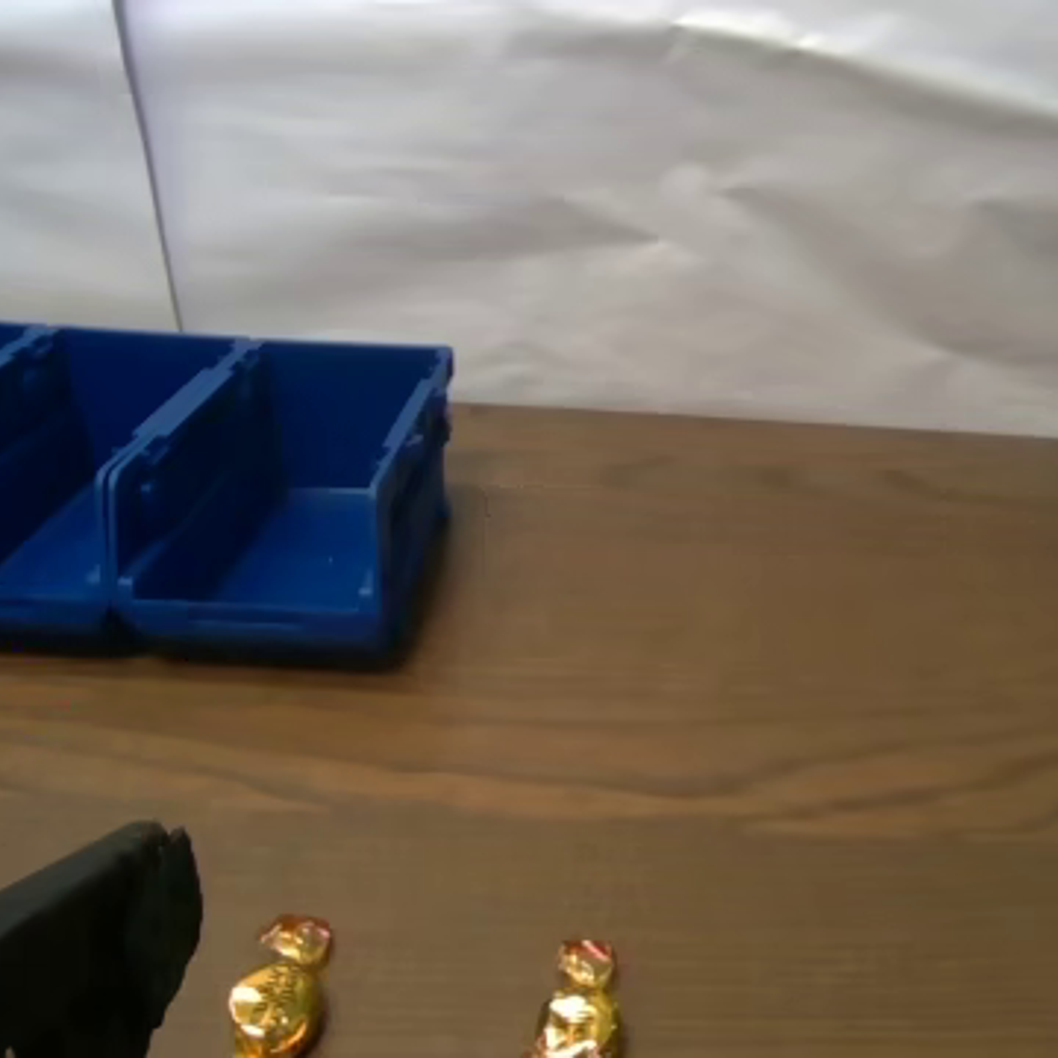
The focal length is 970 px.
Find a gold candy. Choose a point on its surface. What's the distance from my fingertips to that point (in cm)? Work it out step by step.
Where the fingertips would meet: at (656, 834), depth ~ 9.9 cm
Gold candy: at (277, 1000), depth ~ 24.2 cm
Ahead = object depth - fingertip depth = 24.2 - 9.9 = 14.3 cm
Right of the fingertips ~ -9.5 cm
Down from the fingertips ~ 8.7 cm
Total distance = sqrt(ahead**2 + right**2 + down**2) = sqrt(14.3**2 + (-9.5)**2 + 8.7**2) = 19.2 cm
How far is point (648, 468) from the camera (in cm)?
54.9
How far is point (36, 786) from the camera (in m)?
0.316
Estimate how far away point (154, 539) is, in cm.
36.5
